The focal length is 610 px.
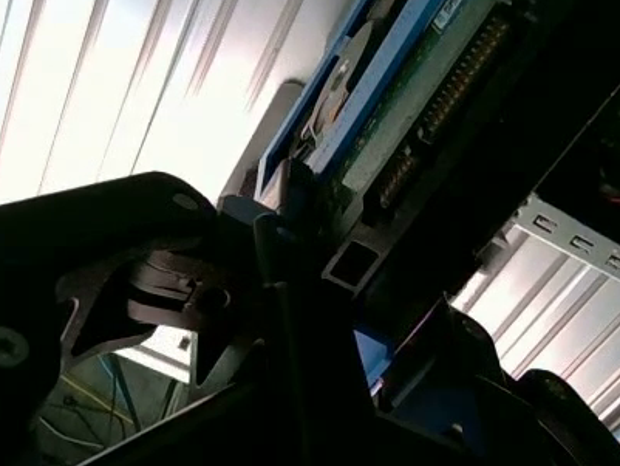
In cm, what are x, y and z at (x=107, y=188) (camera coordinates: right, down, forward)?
(-3.4, -0.7, 10.2)

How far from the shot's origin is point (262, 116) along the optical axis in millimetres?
458

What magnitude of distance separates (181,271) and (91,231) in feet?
0.064

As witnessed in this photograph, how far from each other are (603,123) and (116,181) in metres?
0.399

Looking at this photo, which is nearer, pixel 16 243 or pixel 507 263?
pixel 16 243

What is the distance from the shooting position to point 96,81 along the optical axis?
17.84 inches

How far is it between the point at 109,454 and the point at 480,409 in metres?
0.058

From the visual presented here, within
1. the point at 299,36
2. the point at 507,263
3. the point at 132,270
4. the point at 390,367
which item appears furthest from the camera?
the point at 507,263

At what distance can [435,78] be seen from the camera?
11.5 cm

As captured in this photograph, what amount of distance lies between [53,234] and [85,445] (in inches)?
77.14

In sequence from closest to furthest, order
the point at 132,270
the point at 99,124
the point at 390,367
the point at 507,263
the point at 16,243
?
the point at 16,243 → the point at 132,270 → the point at 390,367 → the point at 99,124 → the point at 507,263

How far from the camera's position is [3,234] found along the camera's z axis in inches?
3.27

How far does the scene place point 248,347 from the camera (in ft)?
0.318

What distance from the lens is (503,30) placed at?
0.104m

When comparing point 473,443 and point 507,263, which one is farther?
point 507,263

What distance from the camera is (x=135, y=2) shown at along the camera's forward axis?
1.397 feet

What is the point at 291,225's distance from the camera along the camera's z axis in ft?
0.415

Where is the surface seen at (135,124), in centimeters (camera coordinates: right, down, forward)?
(-13.3, -8.2, 46.7)

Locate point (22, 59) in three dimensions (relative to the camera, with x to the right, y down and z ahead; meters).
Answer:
(-0.210, -0.126, 0.448)

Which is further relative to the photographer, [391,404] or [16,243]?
[391,404]

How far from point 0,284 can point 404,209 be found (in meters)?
0.070

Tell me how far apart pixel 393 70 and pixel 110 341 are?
85mm

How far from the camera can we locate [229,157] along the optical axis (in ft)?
1.560
